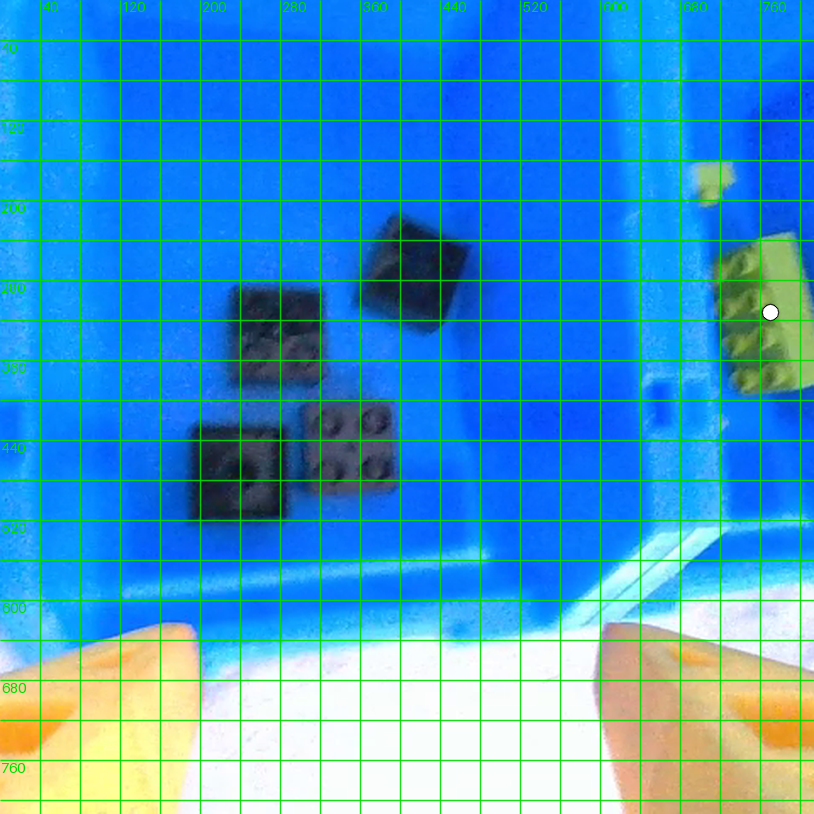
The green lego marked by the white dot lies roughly 25.0 cm from the fingertips.
